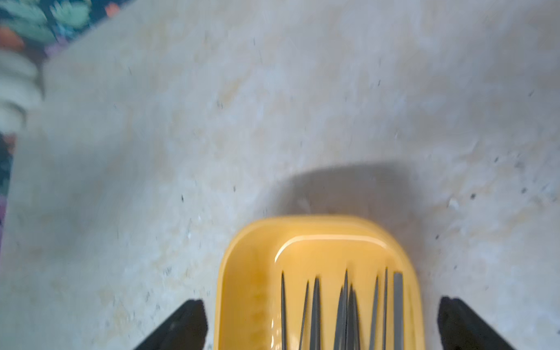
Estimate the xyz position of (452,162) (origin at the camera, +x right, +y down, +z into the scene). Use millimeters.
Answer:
(151, -10, 222)

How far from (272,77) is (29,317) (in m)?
0.554

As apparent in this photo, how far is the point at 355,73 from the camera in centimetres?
27.9

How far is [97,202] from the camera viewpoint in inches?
18.74

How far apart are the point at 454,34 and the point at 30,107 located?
2.616ft

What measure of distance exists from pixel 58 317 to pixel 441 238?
22.09 inches

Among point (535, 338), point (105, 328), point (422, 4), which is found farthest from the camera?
point (105, 328)

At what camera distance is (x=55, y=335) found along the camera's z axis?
1.573ft

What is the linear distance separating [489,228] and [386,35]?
196mm

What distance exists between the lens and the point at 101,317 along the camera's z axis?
43.1 centimetres

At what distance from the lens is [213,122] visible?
14.68 inches

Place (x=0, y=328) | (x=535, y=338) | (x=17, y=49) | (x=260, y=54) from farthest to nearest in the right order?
(x=17, y=49) > (x=0, y=328) > (x=260, y=54) > (x=535, y=338)

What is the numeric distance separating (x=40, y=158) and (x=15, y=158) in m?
0.109

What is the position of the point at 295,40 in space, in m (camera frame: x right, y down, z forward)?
(0.021, -0.152, 0.324)

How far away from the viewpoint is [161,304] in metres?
0.375

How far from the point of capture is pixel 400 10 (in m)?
0.262

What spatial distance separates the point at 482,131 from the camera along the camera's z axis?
0.698 ft

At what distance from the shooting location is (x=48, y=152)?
0.583 meters

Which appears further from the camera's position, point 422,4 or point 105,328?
point 105,328

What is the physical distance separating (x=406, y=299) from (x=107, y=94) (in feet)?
1.797

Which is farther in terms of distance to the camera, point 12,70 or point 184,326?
point 12,70

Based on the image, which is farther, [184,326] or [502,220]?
[502,220]

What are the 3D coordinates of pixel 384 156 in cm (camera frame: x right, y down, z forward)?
(10.2, -1.7, 25.3)
